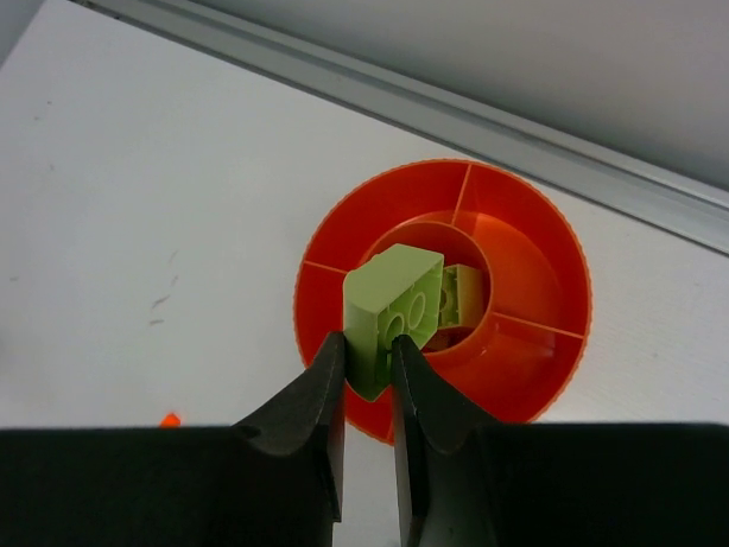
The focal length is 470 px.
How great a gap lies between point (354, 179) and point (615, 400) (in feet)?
0.778

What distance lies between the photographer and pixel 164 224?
40.9 cm

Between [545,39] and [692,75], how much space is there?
3.42 inches

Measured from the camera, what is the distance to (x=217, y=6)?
0.465m

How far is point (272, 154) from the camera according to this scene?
394 millimetres

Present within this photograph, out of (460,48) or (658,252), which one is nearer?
(658,252)

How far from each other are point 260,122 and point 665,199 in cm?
32.1

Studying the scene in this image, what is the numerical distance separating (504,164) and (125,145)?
0.346m

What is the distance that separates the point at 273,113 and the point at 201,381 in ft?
0.754

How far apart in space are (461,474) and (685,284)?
304mm

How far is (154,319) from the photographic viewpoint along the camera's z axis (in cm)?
38.8

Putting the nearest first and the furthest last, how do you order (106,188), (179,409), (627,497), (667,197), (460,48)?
(627,497) → (667,197) → (460,48) → (179,409) → (106,188)

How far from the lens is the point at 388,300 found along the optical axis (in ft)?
0.435

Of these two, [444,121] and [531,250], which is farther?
[444,121]

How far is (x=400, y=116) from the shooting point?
0.382 metres

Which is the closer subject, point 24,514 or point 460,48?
point 24,514

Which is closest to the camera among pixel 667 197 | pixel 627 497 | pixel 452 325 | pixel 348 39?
pixel 627 497

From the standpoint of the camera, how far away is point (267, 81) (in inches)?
16.32

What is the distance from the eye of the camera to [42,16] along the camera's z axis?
1.721 feet

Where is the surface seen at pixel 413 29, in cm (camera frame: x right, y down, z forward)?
(3.7, -18.3, 34.7)

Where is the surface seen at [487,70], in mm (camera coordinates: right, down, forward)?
(92, -152, 345)

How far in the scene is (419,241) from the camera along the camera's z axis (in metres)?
0.231

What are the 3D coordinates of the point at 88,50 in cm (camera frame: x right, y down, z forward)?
(-28.7, -23.3, 49.1)
